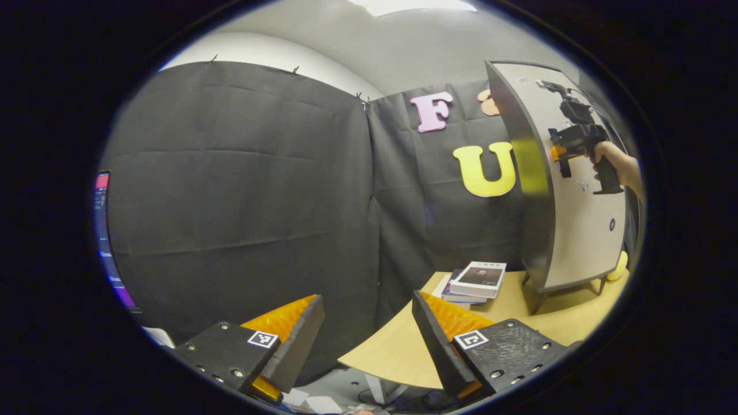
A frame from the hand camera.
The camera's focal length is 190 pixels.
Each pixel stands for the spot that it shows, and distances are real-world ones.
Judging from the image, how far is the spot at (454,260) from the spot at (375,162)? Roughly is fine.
35 inches
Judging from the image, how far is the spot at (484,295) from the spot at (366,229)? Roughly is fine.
30 inches
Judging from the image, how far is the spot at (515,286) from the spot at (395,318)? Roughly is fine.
23 inches
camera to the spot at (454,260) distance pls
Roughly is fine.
38 inches
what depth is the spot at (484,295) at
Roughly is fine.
20 inches
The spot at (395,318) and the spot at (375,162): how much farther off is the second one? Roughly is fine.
26 inches
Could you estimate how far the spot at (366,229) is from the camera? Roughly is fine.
43 inches
